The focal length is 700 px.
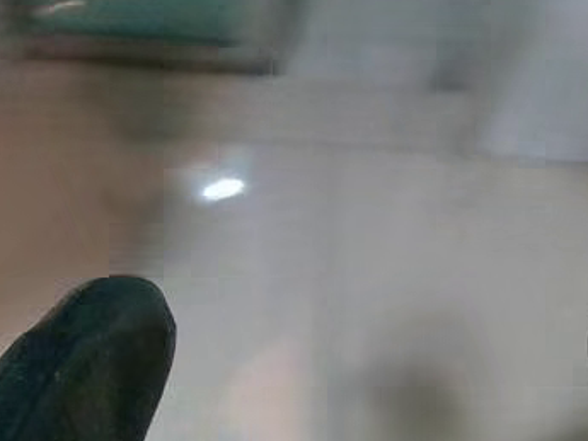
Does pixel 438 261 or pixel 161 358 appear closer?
pixel 161 358

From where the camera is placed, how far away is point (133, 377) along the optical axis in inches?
3.40

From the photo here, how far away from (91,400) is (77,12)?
0.984 meters

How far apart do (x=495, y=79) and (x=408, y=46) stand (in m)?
0.124

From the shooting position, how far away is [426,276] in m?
0.804

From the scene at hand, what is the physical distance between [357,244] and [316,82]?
227 mm

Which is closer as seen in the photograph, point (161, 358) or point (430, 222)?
point (161, 358)

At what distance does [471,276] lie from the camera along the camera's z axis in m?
0.799

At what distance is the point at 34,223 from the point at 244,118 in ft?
0.915

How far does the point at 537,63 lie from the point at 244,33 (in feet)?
1.266

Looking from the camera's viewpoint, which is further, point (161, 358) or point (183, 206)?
point (183, 206)

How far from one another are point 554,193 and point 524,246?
0.084 m

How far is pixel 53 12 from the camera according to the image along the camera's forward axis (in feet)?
3.189

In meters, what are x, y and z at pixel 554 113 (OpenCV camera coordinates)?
(0.345, -0.142, 0.905)

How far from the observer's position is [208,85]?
90.2 cm

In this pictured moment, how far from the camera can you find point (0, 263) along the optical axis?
81.0 cm

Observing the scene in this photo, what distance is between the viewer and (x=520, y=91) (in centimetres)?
92.1

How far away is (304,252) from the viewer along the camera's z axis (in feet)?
2.665

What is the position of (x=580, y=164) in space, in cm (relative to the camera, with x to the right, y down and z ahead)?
(36.0, -7.1, 85.6)

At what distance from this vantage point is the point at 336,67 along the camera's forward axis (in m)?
0.913

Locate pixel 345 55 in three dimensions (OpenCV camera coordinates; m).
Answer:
(0.068, -0.218, 0.924)
